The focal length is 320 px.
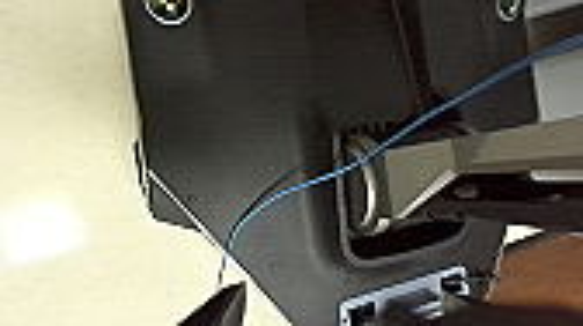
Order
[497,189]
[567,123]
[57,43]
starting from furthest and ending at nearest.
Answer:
[57,43] → [497,189] → [567,123]

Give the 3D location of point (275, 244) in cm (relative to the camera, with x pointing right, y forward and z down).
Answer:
(-1.9, 38.9, 10.1)

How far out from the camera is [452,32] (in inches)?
19.40

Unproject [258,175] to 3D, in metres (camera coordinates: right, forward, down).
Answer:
(-0.040, 0.386, 0.015)

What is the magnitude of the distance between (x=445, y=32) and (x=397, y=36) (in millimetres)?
72

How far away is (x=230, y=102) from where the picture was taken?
1.263 ft

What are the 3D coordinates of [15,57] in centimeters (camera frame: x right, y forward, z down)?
(-48.7, 55.5, -18.8)

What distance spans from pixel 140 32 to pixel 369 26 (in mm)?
327

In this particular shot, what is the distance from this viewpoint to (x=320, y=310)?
1.321 ft

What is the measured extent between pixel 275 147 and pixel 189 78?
132mm

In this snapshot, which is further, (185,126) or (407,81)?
(407,81)

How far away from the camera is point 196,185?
372 mm

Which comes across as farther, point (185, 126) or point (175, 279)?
point (175, 279)

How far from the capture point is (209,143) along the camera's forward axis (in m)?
0.377

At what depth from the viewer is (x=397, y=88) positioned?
0.490 meters

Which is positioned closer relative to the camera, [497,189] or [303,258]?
[497,189]

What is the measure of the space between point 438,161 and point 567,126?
108 millimetres

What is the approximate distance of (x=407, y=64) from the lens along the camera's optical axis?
1.637 ft

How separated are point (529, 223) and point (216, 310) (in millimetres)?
230

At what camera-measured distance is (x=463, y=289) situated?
0.477 metres

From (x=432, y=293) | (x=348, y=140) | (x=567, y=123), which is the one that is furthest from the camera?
(x=432, y=293)

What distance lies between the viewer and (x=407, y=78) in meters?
0.498

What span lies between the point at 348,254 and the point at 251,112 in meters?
0.213
